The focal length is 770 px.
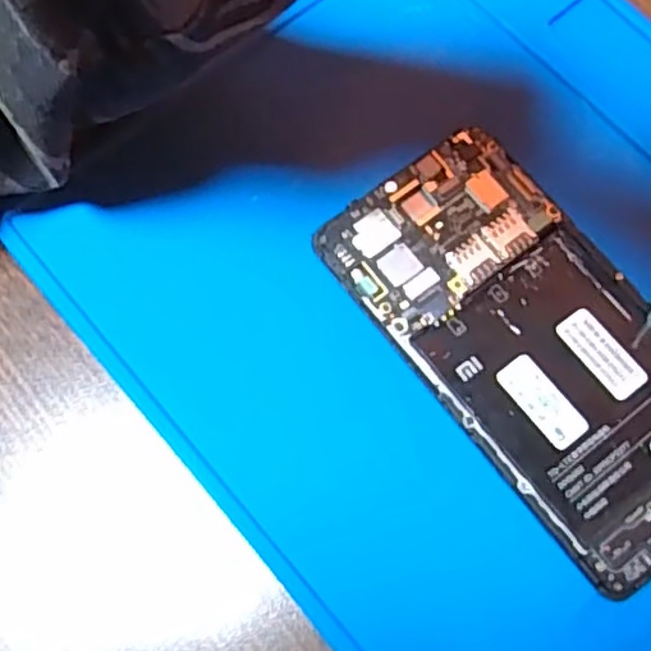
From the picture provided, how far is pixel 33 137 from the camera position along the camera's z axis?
227 mm

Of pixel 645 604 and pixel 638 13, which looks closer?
pixel 645 604

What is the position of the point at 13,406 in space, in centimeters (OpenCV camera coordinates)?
(-9.9, 2.6, 25.0)

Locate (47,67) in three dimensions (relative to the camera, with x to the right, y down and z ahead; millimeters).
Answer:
(-71, -66, 208)

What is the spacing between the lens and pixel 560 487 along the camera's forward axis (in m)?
0.226

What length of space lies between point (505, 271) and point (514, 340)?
0.023 meters

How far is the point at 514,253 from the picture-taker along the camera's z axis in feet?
0.822

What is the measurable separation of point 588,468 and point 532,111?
131 mm

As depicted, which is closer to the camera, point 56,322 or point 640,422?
point 640,422

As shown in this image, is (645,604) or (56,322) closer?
(645,604)

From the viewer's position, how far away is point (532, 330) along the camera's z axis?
0.244 meters

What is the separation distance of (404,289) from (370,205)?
3.2 centimetres

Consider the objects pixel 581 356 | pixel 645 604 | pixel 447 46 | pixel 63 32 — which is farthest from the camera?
pixel 447 46

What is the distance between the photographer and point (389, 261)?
251 mm

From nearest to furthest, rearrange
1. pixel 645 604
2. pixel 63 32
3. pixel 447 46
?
pixel 63 32, pixel 645 604, pixel 447 46

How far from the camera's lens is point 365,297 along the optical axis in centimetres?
24.9

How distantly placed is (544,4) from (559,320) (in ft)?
0.419

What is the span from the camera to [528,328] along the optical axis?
244mm

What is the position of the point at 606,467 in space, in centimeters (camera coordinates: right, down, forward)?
(8.6, 4.3, 22.7)

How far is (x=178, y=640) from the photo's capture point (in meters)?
0.223

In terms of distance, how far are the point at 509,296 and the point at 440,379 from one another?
0.037m

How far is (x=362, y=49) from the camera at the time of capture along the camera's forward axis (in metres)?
0.293

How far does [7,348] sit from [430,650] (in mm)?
165
